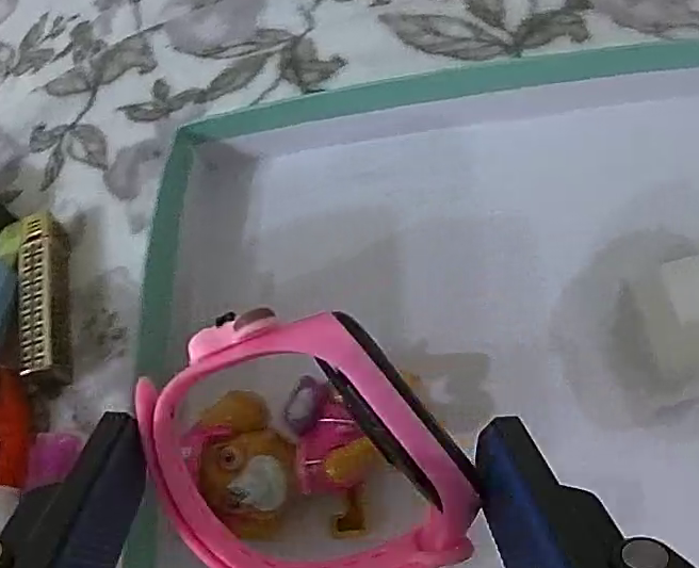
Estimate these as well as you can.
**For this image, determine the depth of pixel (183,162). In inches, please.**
10.3 inches.

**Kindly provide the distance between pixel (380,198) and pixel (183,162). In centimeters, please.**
8.3 centimeters.

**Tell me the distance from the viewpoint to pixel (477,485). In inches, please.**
4.3 inches.

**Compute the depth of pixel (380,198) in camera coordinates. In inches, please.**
10.1 inches.

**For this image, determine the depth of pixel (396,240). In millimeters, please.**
247 millimeters.

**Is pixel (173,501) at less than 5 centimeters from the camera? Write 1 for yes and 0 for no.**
0

